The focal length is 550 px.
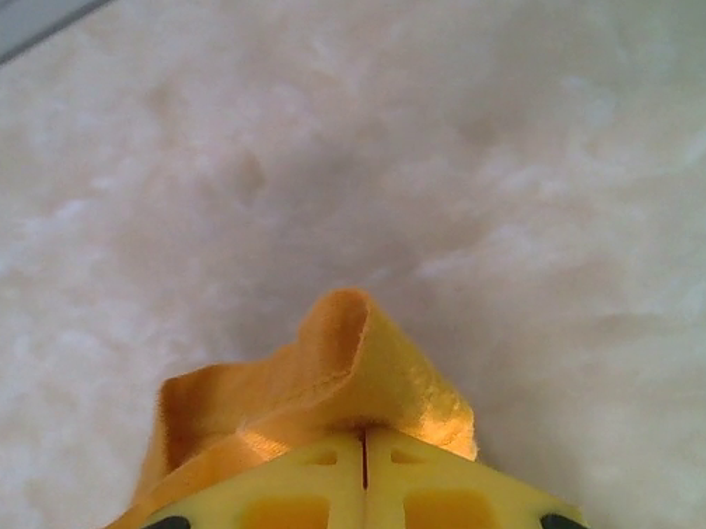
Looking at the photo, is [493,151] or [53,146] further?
[53,146]

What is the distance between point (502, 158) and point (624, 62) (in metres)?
0.040

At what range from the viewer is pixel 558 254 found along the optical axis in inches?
6.08

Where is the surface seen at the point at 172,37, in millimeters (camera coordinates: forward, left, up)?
(198, 65, 83)

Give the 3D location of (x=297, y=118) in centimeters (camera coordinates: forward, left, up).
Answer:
(18.1, 1.8, 4.8)

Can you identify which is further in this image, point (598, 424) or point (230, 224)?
point (230, 224)

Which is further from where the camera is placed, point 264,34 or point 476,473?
point 264,34

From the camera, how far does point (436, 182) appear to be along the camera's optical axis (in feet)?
0.544

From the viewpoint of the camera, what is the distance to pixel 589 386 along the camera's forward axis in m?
0.154

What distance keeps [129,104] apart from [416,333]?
0.451ft

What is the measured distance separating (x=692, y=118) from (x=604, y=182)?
26mm

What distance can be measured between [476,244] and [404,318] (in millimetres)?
32

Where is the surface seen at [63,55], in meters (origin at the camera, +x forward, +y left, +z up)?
(0.217, 0.116, 0.084)

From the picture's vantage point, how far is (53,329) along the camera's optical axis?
0.749ft

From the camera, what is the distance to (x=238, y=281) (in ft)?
0.636

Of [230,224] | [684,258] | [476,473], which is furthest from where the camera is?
[230,224]

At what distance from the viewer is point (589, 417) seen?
0.507ft

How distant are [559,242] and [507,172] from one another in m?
0.025

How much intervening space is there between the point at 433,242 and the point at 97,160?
0.450 feet

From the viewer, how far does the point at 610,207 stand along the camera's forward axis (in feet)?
0.488

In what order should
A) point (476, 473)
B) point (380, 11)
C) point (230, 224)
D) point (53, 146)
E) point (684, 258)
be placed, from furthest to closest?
point (53, 146) → point (230, 224) → point (380, 11) → point (684, 258) → point (476, 473)

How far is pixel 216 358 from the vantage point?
199 mm

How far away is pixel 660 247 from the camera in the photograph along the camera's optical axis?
145 mm
